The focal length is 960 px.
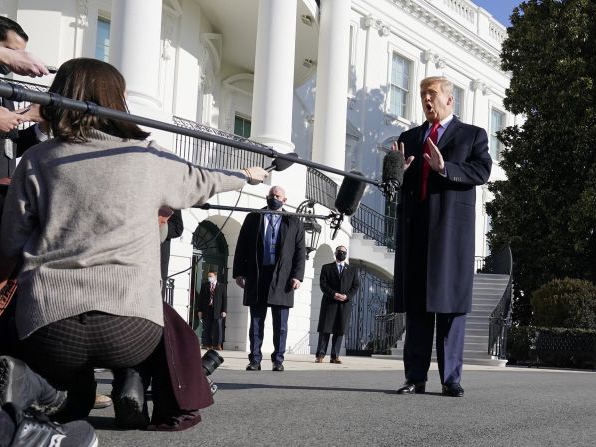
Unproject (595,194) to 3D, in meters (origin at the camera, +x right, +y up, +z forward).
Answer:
(8.26, 0.80, 26.68)

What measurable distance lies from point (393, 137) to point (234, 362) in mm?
22542

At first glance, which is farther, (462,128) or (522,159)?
(522,159)

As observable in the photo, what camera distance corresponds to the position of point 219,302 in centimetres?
2129

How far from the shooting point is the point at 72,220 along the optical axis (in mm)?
3622

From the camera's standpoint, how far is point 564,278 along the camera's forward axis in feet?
88.0

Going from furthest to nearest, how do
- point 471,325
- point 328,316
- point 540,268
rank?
point 540,268 > point 471,325 > point 328,316

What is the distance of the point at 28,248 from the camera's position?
3661 mm

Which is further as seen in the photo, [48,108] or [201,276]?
[201,276]

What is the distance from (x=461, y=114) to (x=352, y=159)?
905 cm

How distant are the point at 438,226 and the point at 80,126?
146 inches

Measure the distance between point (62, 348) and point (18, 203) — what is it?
58 centimetres

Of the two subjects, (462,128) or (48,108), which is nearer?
(48,108)

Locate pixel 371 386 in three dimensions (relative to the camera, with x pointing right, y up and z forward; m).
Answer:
(0.63, -1.39, 8.18)

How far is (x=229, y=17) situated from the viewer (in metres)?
25.6

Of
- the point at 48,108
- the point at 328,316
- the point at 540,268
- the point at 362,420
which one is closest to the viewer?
the point at 48,108

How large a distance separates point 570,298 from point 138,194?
21.6m

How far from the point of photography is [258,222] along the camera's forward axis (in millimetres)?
11315

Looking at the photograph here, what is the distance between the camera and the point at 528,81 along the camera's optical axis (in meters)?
29.4

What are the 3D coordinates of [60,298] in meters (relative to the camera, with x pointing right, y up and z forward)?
(-0.88, -0.28, 3.56)

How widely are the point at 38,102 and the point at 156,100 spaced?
628 inches

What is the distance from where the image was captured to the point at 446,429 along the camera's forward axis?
15.4ft

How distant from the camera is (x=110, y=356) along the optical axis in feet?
12.2
